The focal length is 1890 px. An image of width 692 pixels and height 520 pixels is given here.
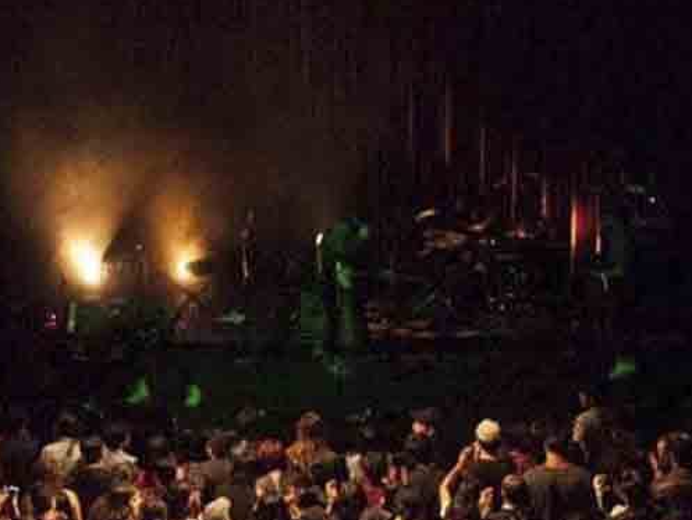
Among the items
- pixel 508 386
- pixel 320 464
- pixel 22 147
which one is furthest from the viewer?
pixel 22 147

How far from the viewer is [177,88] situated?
735 inches

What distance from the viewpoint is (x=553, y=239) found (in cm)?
1811

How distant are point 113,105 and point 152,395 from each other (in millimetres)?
3872

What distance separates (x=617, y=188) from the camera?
18118 mm

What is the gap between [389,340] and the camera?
16.7 meters

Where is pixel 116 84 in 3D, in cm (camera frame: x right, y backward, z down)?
(-226, -1864, -172)

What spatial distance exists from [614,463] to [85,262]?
8492 mm

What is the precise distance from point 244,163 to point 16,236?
7.78ft

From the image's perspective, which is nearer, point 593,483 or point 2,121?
point 593,483

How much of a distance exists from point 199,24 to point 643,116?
438 centimetres

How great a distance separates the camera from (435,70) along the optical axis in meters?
18.5

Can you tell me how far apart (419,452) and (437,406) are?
4.31 meters

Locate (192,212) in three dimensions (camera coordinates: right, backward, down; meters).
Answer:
(-1.52, -18.74, -0.47)

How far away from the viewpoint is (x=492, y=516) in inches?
389

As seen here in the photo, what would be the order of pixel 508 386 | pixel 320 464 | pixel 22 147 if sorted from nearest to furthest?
pixel 320 464 < pixel 508 386 < pixel 22 147

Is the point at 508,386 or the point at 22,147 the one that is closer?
the point at 508,386

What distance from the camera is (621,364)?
16010 millimetres

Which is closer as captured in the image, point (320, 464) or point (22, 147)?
point (320, 464)

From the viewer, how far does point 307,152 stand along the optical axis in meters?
18.9

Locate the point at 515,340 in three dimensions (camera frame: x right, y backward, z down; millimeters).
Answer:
(1493, -16595, 711)

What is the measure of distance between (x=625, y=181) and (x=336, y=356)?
11.8 feet

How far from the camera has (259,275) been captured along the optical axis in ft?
60.8
